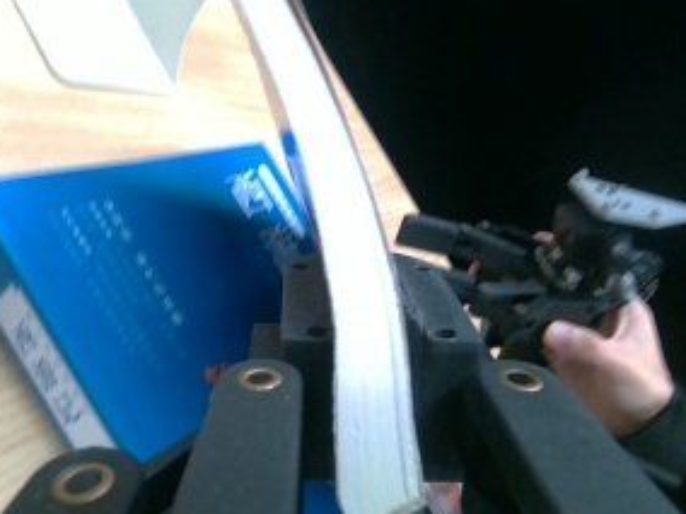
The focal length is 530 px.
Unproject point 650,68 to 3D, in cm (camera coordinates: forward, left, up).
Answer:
(105.1, -58.5, 36.0)

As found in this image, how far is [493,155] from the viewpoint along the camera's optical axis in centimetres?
120.3

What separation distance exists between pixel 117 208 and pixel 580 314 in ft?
0.875

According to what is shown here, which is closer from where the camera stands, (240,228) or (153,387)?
(153,387)

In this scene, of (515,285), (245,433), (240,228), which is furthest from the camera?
(515,285)

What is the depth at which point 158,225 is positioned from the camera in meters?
0.212

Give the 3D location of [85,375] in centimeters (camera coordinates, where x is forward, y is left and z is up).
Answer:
(15.8, 8.1, -3.7)

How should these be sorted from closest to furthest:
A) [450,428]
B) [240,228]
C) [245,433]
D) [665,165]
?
[245,433], [450,428], [240,228], [665,165]

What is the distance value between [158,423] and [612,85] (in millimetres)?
1157

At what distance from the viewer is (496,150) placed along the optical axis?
119.7cm

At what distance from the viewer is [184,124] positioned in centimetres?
33.5

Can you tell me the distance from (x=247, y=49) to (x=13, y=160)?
27.7 centimetres

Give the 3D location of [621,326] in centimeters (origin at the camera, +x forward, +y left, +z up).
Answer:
(33.6, -17.1, -4.4)

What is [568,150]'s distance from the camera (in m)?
1.136

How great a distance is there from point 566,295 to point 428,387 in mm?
276

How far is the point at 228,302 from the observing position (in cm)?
22.3

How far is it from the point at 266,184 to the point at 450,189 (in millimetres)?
1016

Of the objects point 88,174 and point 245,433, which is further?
point 88,174

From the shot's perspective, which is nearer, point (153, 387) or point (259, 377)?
point (259, 377)

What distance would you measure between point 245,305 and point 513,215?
41.98 inches

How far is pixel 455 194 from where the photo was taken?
1.255 metres

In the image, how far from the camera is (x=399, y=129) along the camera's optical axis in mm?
1286

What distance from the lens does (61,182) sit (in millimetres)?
182
